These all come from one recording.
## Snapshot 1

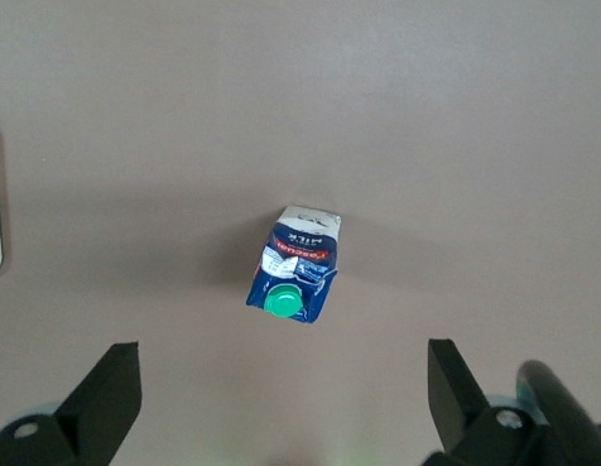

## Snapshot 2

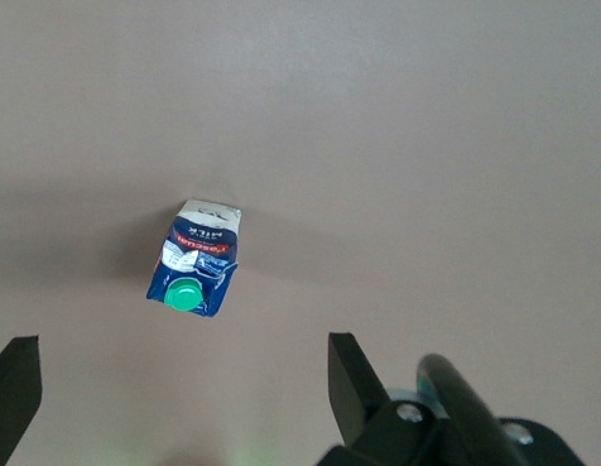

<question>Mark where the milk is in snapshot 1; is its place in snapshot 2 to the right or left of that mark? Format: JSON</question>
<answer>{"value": "left"}</answer>
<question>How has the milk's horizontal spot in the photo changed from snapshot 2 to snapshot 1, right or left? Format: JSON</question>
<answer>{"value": "right"}</answer>
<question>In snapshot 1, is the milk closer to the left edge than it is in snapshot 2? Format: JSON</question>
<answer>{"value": "no"}</answer>
